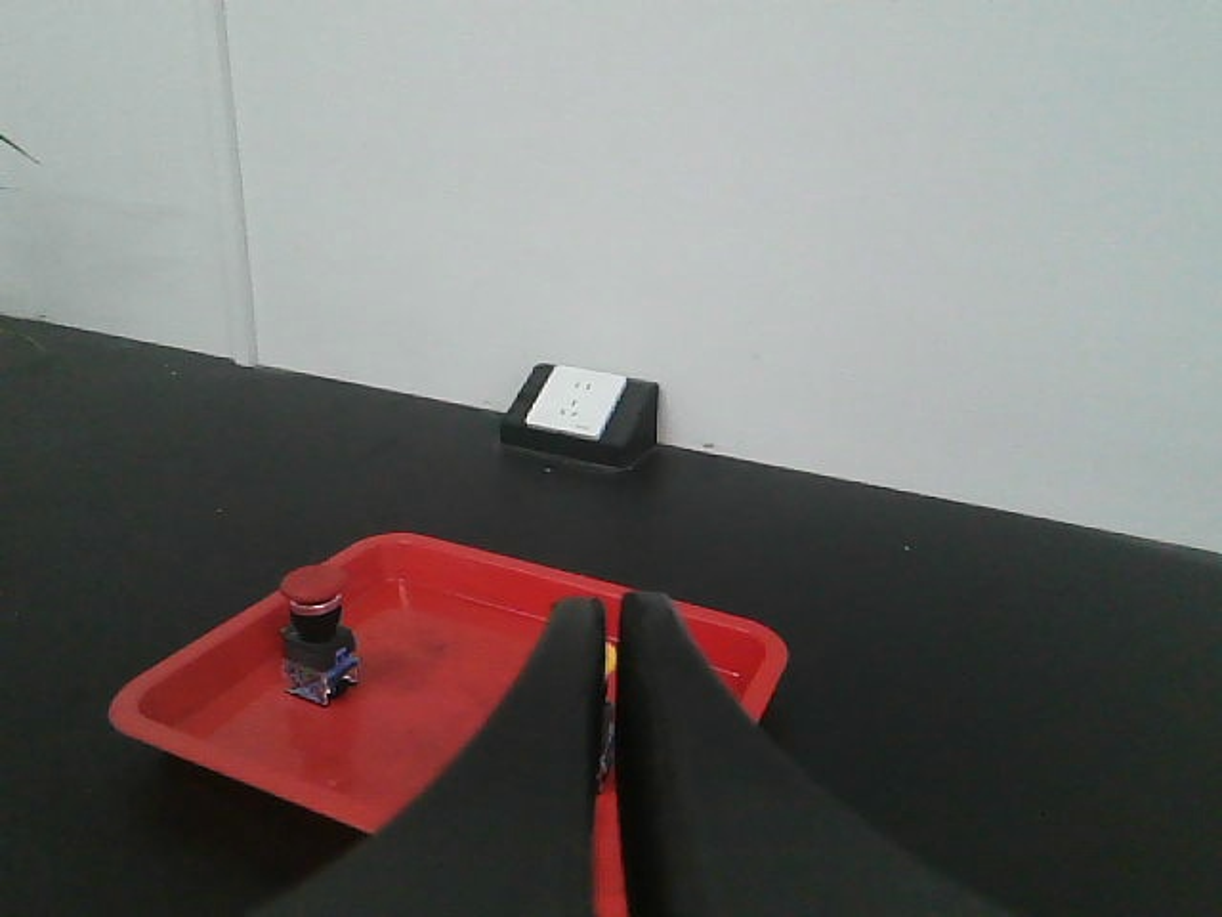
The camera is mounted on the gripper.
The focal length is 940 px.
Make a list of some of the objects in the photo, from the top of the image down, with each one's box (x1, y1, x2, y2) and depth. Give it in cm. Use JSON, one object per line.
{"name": "black power outlet box", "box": [500, 363, 659, 470], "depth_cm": 95.8}
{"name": "red plastic tray", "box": [111, 533, 787, 917], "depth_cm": 66.1}

